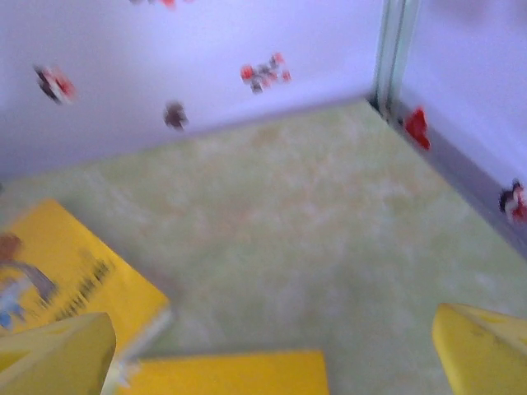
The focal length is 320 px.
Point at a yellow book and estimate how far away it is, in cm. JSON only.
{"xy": [291, 372], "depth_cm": 21.4}
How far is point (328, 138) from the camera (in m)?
0.417
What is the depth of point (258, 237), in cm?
31.3
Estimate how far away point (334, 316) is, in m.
0.250
